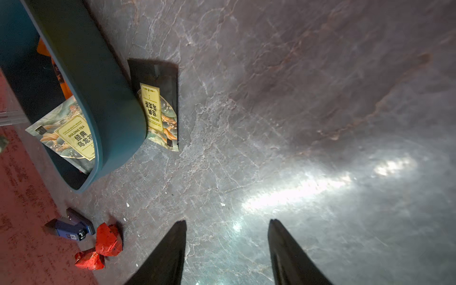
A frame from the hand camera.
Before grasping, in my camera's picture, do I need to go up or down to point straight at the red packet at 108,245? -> Down
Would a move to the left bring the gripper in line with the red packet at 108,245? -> Yes
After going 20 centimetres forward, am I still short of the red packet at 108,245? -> No
